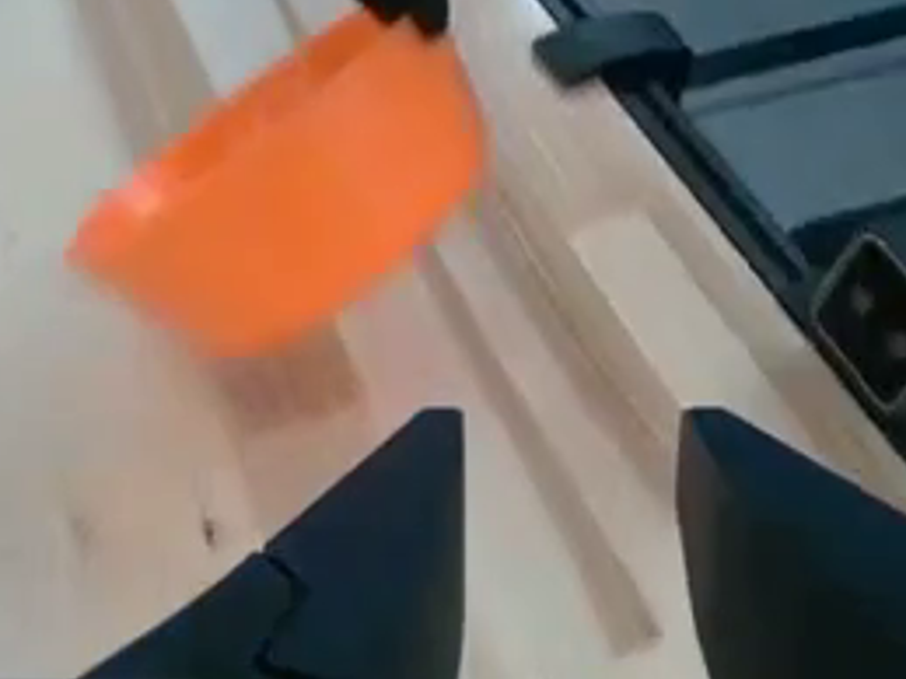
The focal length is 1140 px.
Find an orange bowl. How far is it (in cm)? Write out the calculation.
Position in the image: (302, 190)
Opposite edges: (149, 309), (461, 66)
Size in pixels = √((461 − 149)² + (309 − 66)²) = 395 px
Physical size ≈ 9.6 cm
Distance from the camera = focal length × physical size ÷ size in pixels = 1140 × 9.6 ÷ 395 = 27.7 cm
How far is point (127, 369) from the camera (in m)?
0.340
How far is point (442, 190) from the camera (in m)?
0.271
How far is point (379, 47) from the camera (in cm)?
25.8
